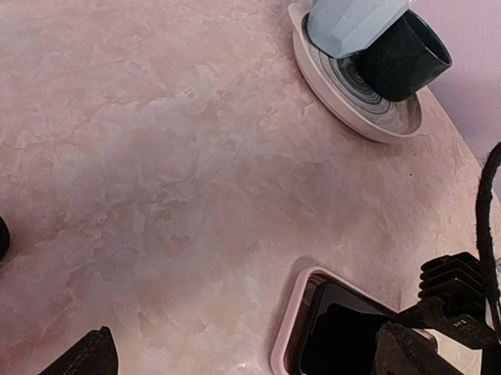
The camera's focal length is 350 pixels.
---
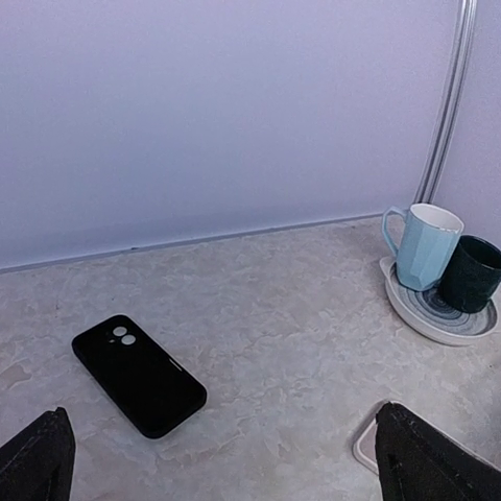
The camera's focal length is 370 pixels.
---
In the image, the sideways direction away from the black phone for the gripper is right.
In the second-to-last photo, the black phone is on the right.
